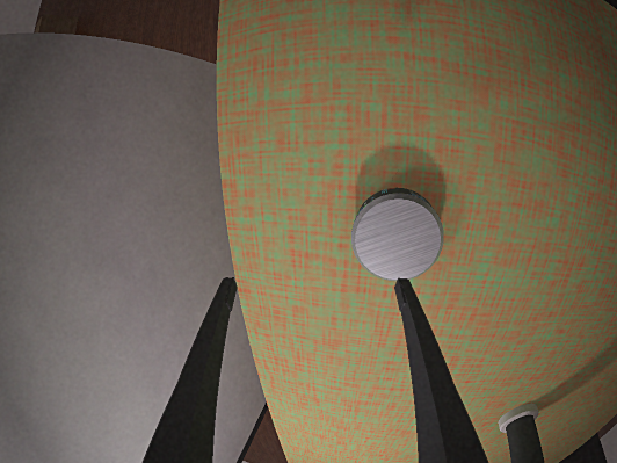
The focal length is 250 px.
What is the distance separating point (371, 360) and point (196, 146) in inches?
26.18

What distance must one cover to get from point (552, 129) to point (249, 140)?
322 mm

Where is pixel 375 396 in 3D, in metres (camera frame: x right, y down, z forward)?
(0.108, 0.269, 0.340)

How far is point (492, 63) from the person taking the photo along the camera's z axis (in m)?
0.155

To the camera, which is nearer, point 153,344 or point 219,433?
point 153,344

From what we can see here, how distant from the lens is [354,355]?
31.7cm

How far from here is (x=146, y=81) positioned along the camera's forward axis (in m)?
0.419

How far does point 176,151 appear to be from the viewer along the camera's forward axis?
0.565 metres

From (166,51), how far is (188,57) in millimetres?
86

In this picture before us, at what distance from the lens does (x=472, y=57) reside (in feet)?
0.526

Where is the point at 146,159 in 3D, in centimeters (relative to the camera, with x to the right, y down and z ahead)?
(-36.6, -16.6, 47.4)

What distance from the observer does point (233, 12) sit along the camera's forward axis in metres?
0.201

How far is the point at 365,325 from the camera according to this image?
293 millimetres

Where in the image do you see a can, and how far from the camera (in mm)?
[397,234], 208 mm

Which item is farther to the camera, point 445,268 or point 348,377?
point 348,377

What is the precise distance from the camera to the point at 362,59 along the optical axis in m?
0.193

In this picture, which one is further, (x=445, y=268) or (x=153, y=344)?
(x=153, y=344)

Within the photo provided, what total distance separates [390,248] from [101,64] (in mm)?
592
